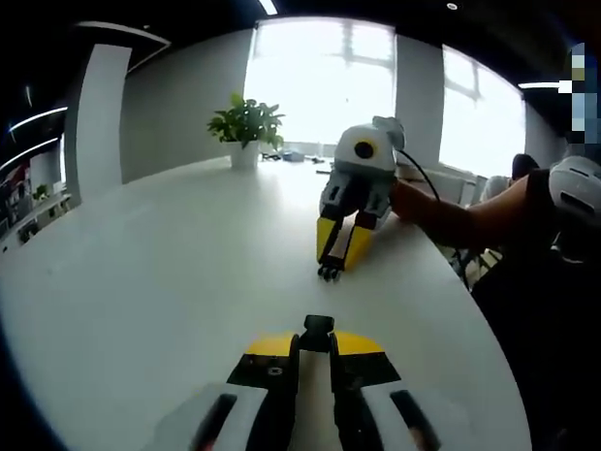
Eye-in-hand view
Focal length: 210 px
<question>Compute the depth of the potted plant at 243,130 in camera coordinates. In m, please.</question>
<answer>0.788 metres</answer>
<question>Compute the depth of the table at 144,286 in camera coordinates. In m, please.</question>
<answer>0.159 metres</answer>
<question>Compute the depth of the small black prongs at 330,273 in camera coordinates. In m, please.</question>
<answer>0.193 metres</answer>
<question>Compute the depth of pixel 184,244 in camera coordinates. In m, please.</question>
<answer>0.243 metres</answer>
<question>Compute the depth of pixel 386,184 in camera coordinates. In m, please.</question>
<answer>0.242 metres</answer>
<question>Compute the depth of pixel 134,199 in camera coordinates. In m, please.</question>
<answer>0.463 metres</answer>
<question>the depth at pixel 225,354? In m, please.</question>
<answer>0.111 metres</answer>
